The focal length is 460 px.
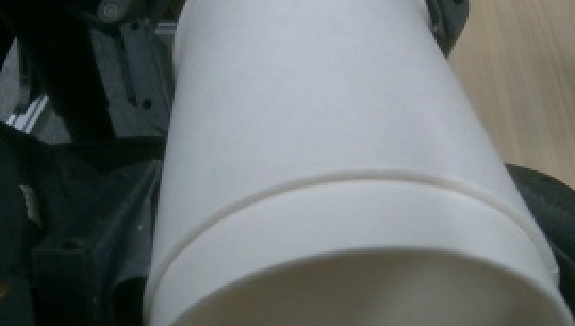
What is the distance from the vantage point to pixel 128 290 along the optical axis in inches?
2.72

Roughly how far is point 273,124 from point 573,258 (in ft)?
0.171

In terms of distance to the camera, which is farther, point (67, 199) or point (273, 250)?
point (67, 199)

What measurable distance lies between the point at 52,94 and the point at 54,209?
0.685 feet

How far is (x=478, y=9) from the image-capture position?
0.319m

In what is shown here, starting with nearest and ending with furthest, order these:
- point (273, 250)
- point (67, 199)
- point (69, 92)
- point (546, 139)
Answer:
point (273, 250) < point (546, 139) < point (67, 199) < point (69, 92)

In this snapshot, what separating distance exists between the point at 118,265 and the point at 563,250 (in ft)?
0.231

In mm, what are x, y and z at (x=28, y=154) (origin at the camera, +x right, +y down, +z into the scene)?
(-219, -7, 388)

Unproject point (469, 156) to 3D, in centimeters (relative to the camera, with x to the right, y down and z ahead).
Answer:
(2.6, -0.1, 6.7)

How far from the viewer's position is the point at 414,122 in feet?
0.218

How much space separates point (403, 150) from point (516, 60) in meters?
0.269

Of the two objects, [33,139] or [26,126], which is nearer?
[33,139]

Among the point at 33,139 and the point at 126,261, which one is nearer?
the point at 126,261

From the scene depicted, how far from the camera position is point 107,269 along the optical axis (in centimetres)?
6.6

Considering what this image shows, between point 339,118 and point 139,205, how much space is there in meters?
0.039

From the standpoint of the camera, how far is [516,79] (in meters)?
0.280

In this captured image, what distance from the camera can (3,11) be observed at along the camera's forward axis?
0.421m

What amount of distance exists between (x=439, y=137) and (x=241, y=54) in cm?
3.5

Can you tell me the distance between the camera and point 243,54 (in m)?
0.078

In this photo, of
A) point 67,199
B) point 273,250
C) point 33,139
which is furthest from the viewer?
point 33,139

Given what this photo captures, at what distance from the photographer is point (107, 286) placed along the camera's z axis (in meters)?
0.066

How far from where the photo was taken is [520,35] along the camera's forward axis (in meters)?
0.301

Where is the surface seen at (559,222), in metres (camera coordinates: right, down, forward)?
(0.045, 0.010, 0.077)
